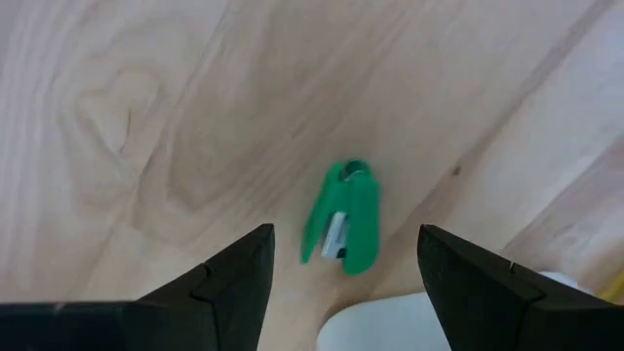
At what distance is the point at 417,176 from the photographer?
0.119m

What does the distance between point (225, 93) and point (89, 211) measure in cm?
7.0

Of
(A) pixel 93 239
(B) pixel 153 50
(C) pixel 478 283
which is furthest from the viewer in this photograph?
(A) pixel 93 239

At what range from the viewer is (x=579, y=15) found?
98 millimetres

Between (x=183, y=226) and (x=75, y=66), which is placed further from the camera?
(x=183, y=226)

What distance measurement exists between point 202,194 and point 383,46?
81 mm

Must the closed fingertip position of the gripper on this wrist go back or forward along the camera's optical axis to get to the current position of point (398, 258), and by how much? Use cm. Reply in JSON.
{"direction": "forward", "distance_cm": 2.6}

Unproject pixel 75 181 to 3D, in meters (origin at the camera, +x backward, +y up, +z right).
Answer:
(-0.111, -0.001, -0.085)

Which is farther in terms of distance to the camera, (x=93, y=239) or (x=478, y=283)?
(x=93, y=239)

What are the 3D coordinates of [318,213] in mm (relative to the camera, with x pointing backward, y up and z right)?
(-120, -13, 1)

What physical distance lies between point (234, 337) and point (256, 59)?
0.077m

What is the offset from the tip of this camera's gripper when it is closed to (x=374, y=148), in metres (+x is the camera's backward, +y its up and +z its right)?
(-0.004, 0.030, 0.011)

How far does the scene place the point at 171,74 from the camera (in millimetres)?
98

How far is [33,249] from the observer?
0.122m

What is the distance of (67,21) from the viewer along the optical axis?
0.295ft

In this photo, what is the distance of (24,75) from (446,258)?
135mm

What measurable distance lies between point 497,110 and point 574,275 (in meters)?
0.098

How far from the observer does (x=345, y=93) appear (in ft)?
0.341

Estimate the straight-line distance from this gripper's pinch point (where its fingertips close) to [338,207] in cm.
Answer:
1.2

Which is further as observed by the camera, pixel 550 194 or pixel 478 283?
pixel 550 194

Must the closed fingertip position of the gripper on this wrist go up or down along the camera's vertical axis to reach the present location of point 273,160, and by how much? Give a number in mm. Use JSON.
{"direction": "up", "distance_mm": 26}

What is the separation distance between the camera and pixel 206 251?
0.418ft

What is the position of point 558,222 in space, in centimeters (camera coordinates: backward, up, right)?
(-13.3, -1.9, 10.4)

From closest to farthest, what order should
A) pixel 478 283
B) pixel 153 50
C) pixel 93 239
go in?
pixel 478 283 < pixel 153 50 < pixel 93 239

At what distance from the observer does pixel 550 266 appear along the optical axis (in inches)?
5.62

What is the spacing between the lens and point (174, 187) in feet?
0.376

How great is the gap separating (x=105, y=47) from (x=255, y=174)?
60 millimetres
